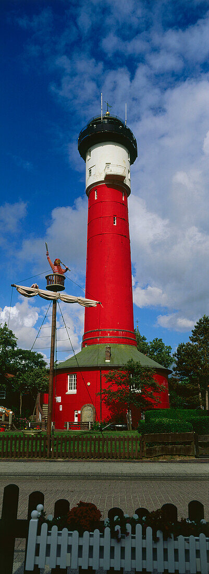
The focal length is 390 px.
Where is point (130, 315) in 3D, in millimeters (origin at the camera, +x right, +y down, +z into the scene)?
(2598, 2883, 39156)

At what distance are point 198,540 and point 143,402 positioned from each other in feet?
102

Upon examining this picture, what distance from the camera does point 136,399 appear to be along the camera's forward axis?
3328cm

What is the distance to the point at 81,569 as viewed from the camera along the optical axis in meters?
3.38

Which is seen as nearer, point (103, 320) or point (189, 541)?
point (189, 541)

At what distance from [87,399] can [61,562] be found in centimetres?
3232

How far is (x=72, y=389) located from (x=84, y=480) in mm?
24702

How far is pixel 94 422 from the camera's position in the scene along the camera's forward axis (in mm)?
33094

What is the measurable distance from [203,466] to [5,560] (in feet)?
42.0

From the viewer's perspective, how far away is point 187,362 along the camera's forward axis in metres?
54.5

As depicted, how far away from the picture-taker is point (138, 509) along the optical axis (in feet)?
11.8

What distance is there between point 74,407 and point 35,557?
33.2 meters

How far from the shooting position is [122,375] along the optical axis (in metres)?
33.3

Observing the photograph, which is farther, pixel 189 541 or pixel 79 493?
pixel 79 493

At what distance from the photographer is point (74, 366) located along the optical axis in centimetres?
3603

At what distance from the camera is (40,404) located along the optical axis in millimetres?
41719

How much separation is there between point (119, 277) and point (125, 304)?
2754 millimetres

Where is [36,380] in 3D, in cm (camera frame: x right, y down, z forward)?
(-779, 1070, 4519)

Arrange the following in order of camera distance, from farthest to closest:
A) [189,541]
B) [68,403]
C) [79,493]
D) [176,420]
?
[68,403], [176,420], [79,493], [189,541]

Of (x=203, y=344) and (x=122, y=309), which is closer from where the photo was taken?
(x=122, y=309)

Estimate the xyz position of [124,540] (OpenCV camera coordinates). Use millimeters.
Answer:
(167, 2138, 3312)

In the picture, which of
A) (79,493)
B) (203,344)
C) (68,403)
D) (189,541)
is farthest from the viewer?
(203,344)

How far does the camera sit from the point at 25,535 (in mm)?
3467
